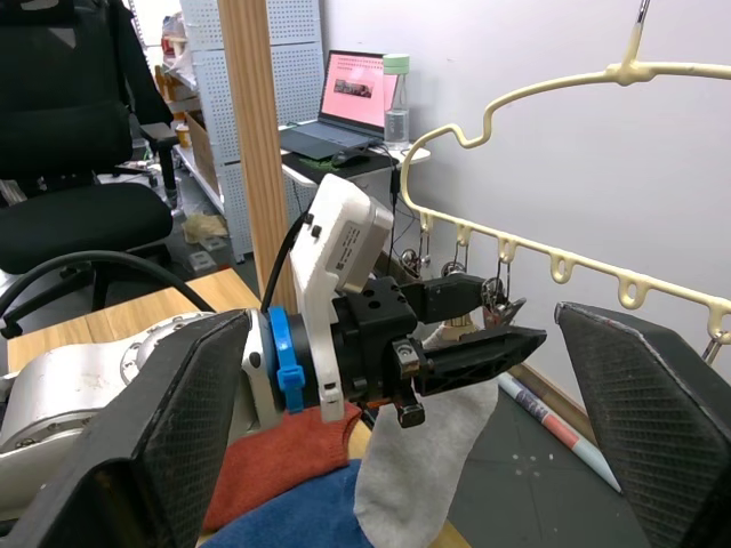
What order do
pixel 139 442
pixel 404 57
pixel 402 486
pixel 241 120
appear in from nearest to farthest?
1. pixel 139 442
2. pixel 402 486
3. pixel 241 120
4. pixel 404 57

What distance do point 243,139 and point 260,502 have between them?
0.38 m

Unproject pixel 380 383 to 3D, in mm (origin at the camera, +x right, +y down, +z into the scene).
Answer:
(8, 59, 236)

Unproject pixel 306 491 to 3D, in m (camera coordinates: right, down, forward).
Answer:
(-0.053, 0.195, 0.392)

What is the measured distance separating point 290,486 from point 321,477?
0.03m

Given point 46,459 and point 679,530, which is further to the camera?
point 46,459

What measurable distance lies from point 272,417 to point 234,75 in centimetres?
39.4

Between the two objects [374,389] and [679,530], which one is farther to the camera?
[374,389]

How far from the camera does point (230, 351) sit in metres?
0.09

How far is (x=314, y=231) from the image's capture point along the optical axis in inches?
8.43

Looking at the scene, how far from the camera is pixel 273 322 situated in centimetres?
23.0

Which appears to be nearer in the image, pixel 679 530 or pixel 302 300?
pixel 679 530

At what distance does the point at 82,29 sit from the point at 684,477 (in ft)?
5.46

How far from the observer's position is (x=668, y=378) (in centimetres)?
6.9

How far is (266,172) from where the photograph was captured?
536 millimetres

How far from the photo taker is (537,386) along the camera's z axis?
1265 millimetres

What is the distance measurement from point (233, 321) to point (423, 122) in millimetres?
1341

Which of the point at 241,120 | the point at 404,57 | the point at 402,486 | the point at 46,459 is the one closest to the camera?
the point at 46,459

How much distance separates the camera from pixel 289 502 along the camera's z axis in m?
0.38

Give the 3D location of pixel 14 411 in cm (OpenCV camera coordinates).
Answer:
(-15.0, 6.0, 18.7)

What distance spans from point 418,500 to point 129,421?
325 millimetres

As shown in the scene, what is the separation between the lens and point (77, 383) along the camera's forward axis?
0.20 m

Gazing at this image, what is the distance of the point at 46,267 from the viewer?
282 mm
